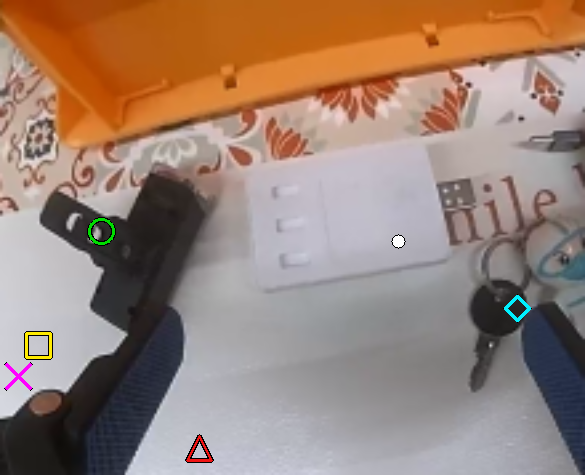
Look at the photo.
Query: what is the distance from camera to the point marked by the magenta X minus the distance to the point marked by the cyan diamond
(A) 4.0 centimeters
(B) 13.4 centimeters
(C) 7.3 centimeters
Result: (A) 4.0 centimeters
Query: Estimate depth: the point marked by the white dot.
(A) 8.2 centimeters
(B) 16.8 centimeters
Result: (B) 16.8 centimeters
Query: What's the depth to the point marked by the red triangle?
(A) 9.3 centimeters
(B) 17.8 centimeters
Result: (B) 17.8 centimeters
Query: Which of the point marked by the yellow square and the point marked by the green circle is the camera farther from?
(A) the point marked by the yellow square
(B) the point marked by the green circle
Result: (A) the point marked by the yellow square
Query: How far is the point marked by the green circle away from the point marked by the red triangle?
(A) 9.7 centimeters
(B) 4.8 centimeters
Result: (A) 9.7 centimeters
